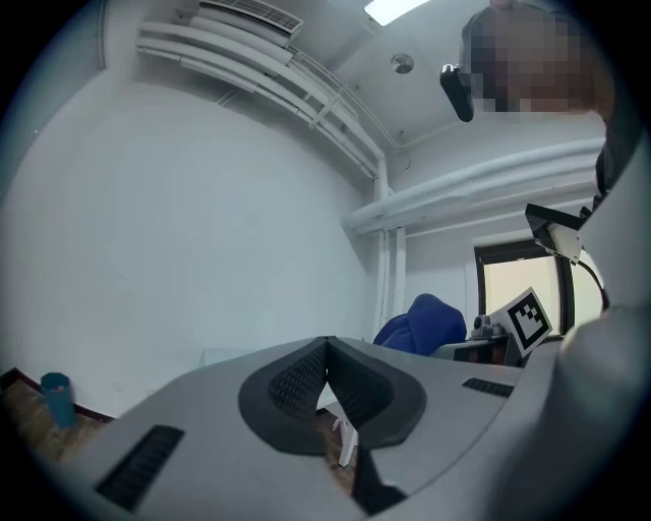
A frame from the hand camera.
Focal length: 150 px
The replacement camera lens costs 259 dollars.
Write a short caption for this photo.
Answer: A wide-angle gripper's view of a white-walled room with pipes overhead.
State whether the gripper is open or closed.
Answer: Closed, with the tips together
I need to know if point 414,252 is closer than 71 cm to the camera. Answer yes or no.
Answer: no
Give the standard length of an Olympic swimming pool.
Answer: An Olympic swimming pool is 50 metres long.
Give me the depth of the point at 425,324. Give it in cm. Round it.
Answer: Along the camera's viewing axis, the point at 425,324 is 17 cm out.
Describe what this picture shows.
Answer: A fisheye view past a gripper with black fingers shows a room with plain pale walls, overhead pipes, a blue object near a window, and a person at the upper right whose face is pixelated.
Based on this photo, what's the distance between point 307,181 and point 297,125? Give it in cm. Round it.
Answer: A string stretched from point 307,181 to point 297,125 would measure 76 cm.
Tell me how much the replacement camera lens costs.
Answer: The replacement camera lens costs 259 dollars.
Distance between point 337,274 and the point at 425,324 please
Give it in cm. Round it.
Answer: The distance separating point 337,274 and the point at 425,324 is roughly 133 cm.
